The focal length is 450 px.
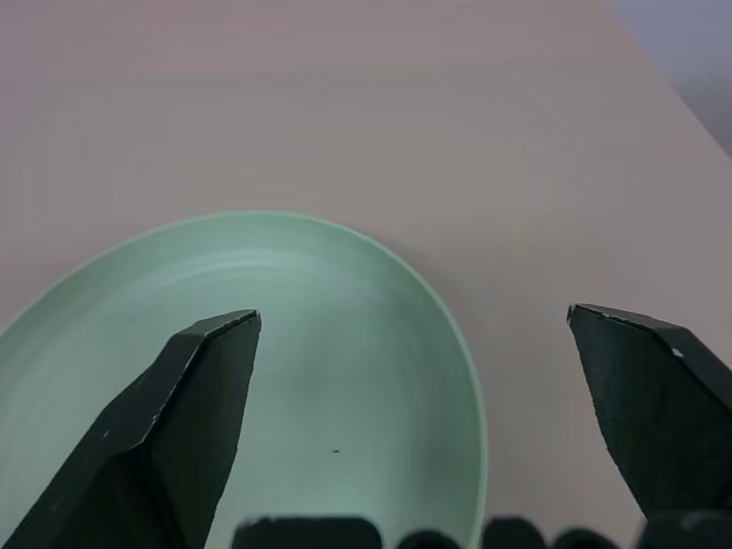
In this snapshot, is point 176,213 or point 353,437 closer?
point 353,437

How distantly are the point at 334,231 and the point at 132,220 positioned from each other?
0.375 ft

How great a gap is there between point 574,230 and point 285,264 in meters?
0.149

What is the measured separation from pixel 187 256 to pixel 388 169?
0.120m

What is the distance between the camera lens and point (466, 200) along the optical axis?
0.797ft

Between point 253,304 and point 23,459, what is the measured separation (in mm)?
100

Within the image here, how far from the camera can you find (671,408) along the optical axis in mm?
71

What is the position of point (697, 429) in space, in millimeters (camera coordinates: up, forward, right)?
(-23, 66, 50)

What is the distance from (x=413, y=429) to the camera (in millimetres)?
165

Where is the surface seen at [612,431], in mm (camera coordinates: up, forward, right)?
(-30, 86, 49)

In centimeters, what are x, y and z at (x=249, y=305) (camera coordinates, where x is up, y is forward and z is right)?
(-1.4, 20.2, -5.0)

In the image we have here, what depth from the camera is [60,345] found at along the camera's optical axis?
0.185 m

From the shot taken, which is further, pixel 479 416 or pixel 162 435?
pixel 479 416

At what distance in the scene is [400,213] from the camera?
0.236 m

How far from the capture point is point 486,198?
0.245 m

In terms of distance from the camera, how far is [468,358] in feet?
0.541

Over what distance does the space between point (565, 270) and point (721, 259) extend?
3.22 inches

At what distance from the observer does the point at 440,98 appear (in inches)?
11.78

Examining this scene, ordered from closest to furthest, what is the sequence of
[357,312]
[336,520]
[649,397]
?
1. [336,520]
2. [649,397]
3. [357,312]

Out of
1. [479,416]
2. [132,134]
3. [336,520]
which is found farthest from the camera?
[132,134]

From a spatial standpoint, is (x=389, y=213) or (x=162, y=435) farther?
(x=389, y=213)

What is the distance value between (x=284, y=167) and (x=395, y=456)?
0.170 metres

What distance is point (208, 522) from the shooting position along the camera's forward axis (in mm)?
73
